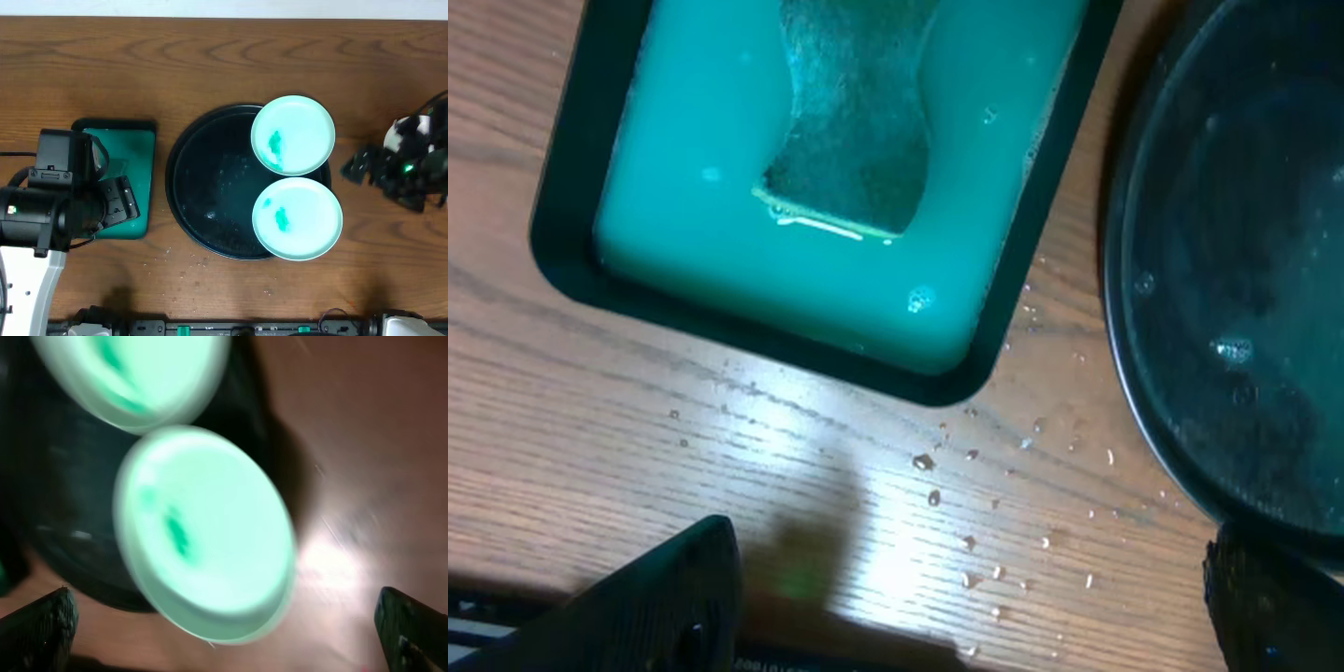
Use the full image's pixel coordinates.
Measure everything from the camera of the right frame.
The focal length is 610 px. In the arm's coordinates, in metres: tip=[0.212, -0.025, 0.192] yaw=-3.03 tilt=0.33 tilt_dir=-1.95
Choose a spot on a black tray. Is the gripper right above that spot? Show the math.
Black tray: at (1287, 242)
Where the gripper would land: (905, 341)
Error right in the image: about 0.193 m
Error up in the image: about 0.047 m
Image right, in the arm's axes = (cos(yaw), sin(yaw)) = (cos(-3.03), sin(-3.03)) = (-0.994, -0.111)
Image up, in the arm's axes = (-sin(yaw), cos(yaw)) = (0.111, -0.994)
Move = error right * image right + error up * image up = 0.193 * (-0.994, -0.111) + 0.047 * (0.111, -0.994) = (-0.187, -0.068) m
Goal = tip + move = (0.212, -0.025) + (-0.187, -0.068) = (0.025, -0.093) m
Length of the move = sqrt((-0.187)^2 + (-0.068)^2) = 0.199 m
Lined up (within 0.02 m)? 0.199 >= 0.02, so no
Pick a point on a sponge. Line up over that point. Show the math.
Sponge: at (854, 128)
Where the gripper would land: (905, 341)
Error right in the image: about -0.021 m
Error up in the image: about 0.091 m
Image right, in the arm's axes = (cos(yaw), sin(yaw)) = (cos(-3.03), sin(-3.03)) = (-0.994, -0.111)
Image up, in the arm's axes = (-sin(yaw), cos(yaw)) = (0.111, -0.994)
Move = error right * image right + error up * image up = -0.021 * (-0.994, -0.111) + 0.091 * (0.111, -0.994) = (0.031, -0.088) m
Goal = tip + move = (0.212, -0.025) + (0.031, -0.088) = (0.243, -0.113) m
Length of the move = sqrt(0.031^2 + (-0.088)^2) = 0.093 m
Lined up already (within 0.02 m)? 0.093 >= 0.02, so no
